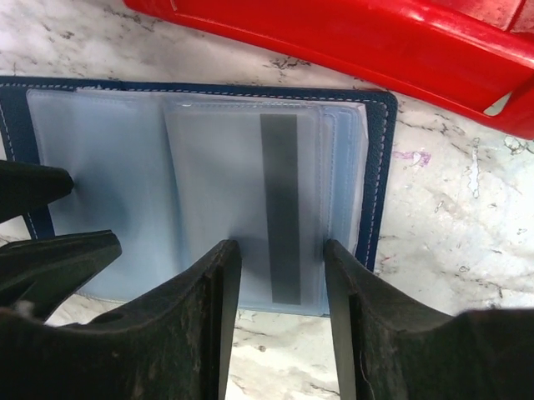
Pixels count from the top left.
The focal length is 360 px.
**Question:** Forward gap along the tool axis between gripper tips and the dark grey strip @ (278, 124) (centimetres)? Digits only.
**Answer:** 2.4

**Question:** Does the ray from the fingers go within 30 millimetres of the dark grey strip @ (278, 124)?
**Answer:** Nope.

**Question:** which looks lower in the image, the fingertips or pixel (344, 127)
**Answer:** The fingertips.

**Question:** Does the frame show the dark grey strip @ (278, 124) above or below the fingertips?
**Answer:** Above.

